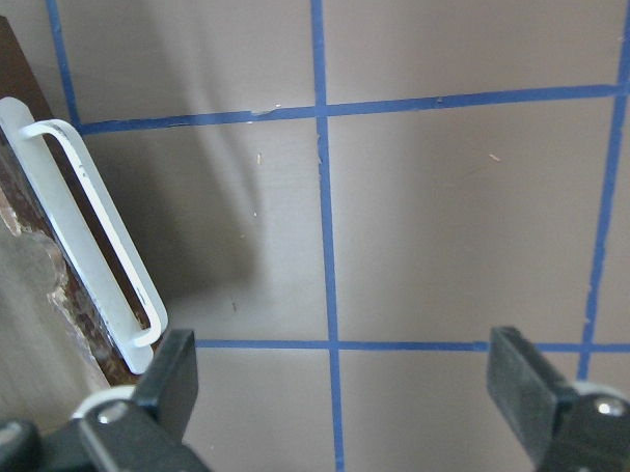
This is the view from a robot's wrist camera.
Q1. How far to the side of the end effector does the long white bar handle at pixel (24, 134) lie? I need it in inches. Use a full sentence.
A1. I need to move sideways to line up with the long white bar handle at pixel (24, 134), and the move is 7.5 inches left.

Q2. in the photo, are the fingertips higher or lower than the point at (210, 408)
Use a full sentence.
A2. The fingertips are higher in the photo.

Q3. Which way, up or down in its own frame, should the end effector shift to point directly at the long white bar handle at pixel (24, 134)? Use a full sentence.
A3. In the gripper's frame, pointing straight at the long white bar handle at pixel (24, 134) requires the gripper to move up.

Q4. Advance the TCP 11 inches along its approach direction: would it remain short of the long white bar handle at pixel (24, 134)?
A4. no

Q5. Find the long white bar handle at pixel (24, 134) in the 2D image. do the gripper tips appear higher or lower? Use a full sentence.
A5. In the 2D image, the gripper tips appear lower than the long white bar handle at pixel (24, 134).

